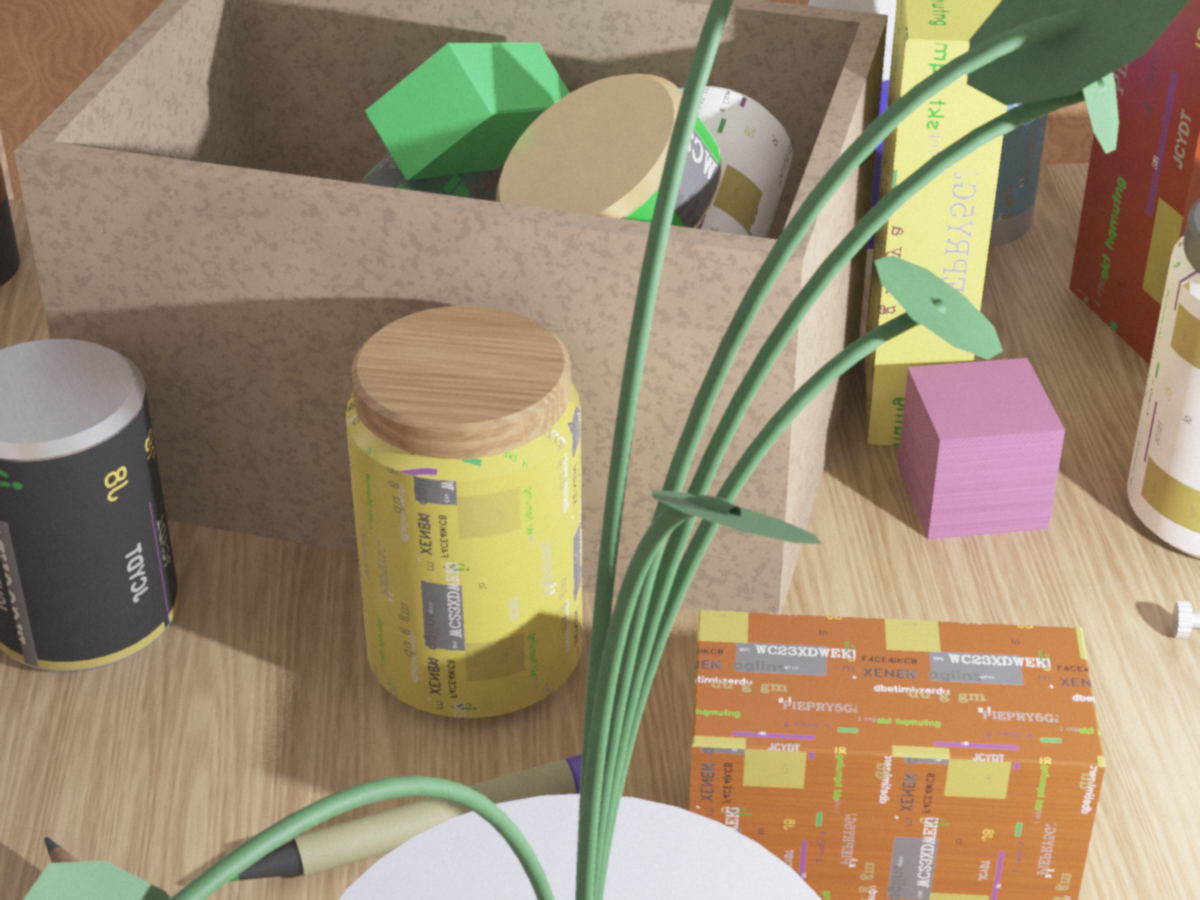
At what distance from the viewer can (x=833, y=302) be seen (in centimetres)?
84.0

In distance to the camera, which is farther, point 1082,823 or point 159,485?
point 159,485

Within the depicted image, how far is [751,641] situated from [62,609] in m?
0.26

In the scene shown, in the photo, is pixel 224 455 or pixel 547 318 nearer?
pixel 547 318

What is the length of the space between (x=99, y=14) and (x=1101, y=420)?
707mm

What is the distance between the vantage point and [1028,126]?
3.334 feet

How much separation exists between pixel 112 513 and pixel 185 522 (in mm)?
111

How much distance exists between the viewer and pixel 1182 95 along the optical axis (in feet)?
2.94

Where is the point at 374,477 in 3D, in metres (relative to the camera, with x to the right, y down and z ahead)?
(-0.078, 0.010, 0.723)

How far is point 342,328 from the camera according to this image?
0.79 meters

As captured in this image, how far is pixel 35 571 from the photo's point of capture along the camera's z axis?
76.8 cm

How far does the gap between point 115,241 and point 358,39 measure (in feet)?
0.63

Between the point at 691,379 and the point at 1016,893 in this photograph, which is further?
the point at 691,379

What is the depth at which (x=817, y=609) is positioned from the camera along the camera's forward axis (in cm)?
83.3

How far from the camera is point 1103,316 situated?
3.266 feet

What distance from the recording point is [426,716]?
2.574 ft

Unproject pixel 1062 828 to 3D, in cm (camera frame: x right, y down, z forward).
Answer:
(14.9, 12.2, 67.2)
